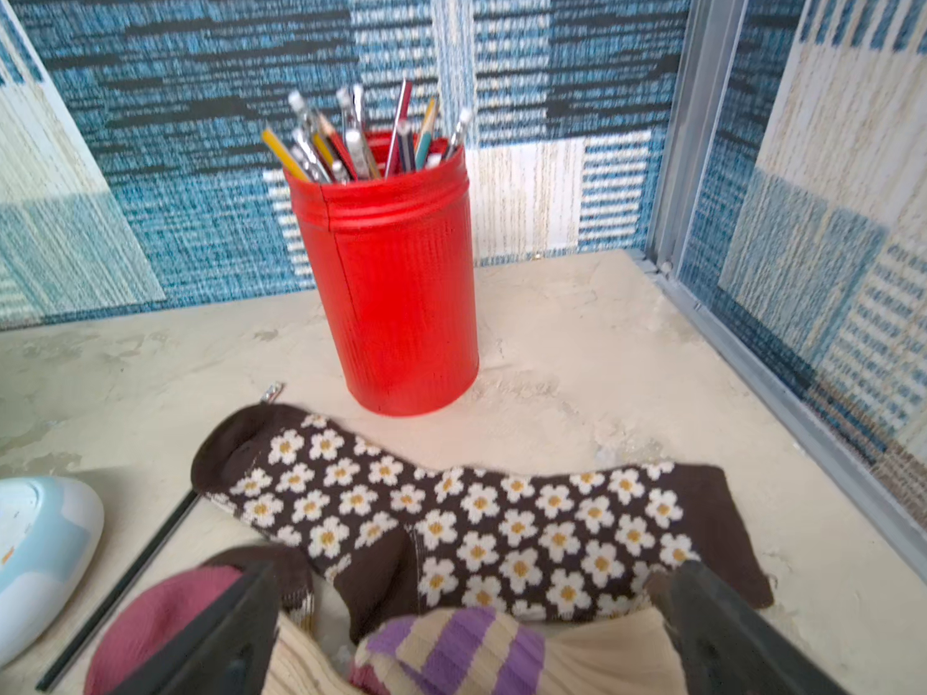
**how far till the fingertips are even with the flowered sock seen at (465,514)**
About 0.112 m.

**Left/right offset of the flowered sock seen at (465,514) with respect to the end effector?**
0.007 m to the left or so.

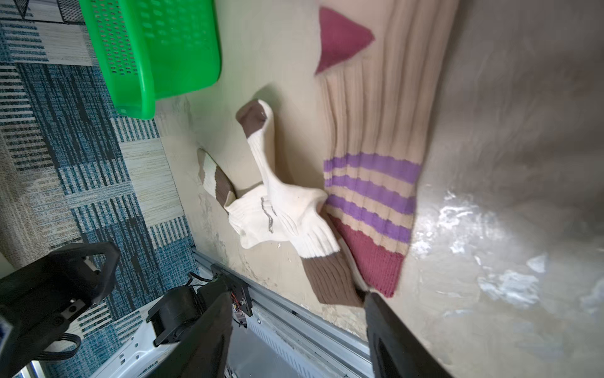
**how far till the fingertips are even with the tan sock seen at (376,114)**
About 0.085 m.

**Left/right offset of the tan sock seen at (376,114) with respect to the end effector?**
0.051 m to the right or so.

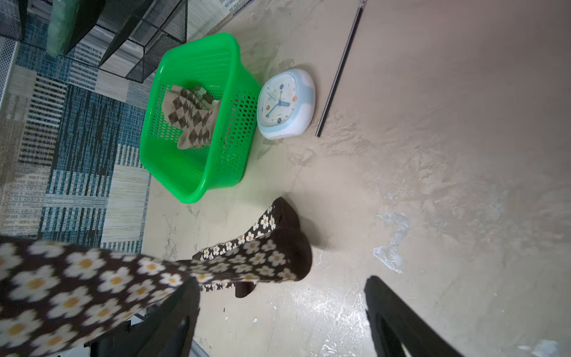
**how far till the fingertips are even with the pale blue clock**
About 0.257 m.

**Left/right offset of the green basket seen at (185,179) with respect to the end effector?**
0.202 m to the left or so.

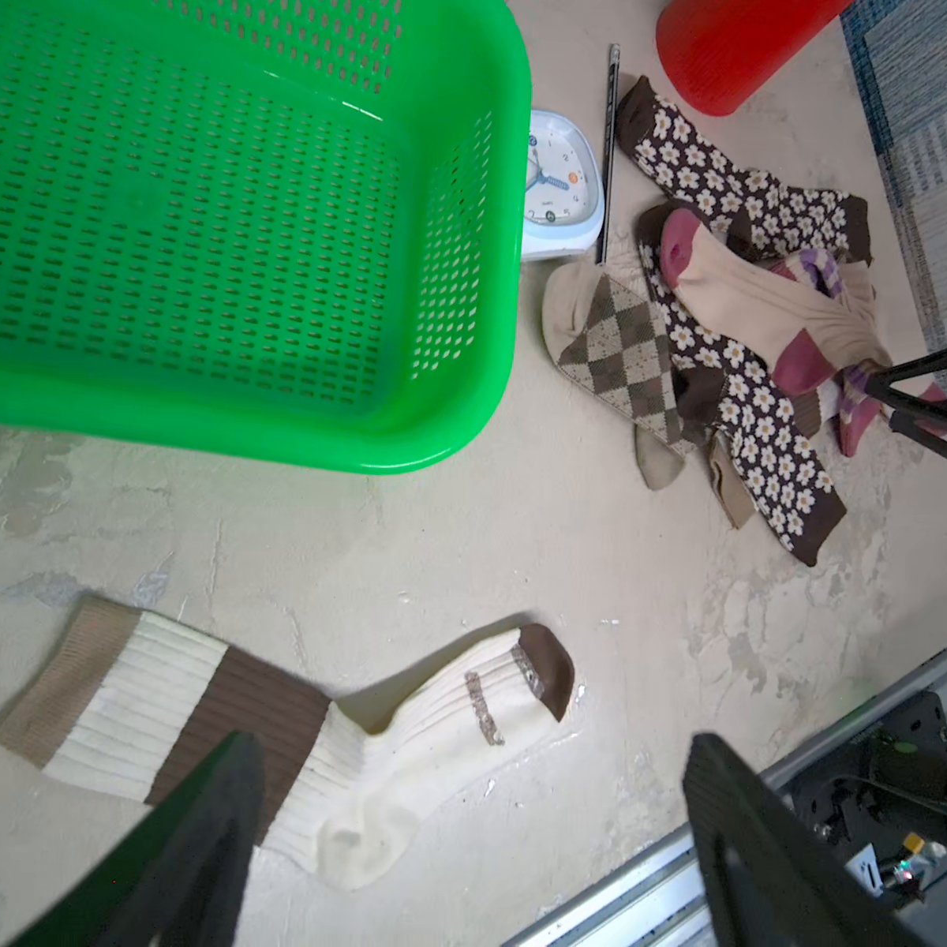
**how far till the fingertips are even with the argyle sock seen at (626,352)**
About 0.310 m.

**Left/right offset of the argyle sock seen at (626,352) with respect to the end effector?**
0.098 m to the right or so.

